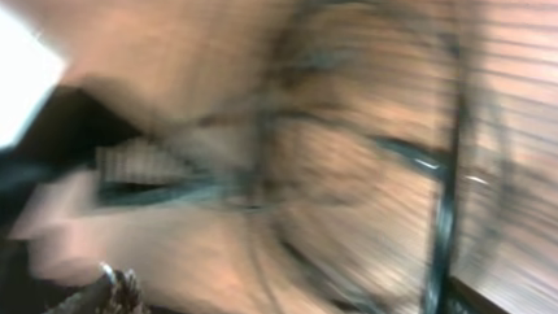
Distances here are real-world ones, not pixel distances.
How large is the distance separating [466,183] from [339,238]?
0.082 meters

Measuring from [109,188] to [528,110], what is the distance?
19.2 centimetres

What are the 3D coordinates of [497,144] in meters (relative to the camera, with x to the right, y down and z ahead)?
(0.098, -0.006, 0.185)

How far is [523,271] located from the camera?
0.182 metres

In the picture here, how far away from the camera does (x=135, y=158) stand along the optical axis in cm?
19.7

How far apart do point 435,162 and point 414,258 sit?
51 mm

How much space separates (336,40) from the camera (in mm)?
239

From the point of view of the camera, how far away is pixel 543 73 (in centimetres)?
17.1

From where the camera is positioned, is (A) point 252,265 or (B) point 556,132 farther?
(A) point 252,265

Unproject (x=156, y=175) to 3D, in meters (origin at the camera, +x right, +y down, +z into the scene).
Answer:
(-0.060, 0.009, 0.207)

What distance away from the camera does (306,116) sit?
0.846 feet

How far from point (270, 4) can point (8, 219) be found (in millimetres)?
195

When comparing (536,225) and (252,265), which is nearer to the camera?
(536,225)

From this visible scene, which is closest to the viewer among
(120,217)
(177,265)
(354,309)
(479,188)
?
(479,188)

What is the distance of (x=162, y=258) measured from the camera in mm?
382

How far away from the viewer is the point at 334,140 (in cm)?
24.6

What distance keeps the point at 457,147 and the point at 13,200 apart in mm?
183

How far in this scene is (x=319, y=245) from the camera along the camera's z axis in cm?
25.8

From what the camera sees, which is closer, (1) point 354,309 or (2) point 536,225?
(2) point 536,225

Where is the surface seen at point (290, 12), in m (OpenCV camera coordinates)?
(0.007, -0.091, 0.261)

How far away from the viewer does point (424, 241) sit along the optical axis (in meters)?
0.212

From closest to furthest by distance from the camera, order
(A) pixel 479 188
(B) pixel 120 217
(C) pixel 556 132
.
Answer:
(C) pixel 556 132 → (A) pixel 479 188 → (B) pixel 120 217

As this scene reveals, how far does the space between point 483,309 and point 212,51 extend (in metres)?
0.276
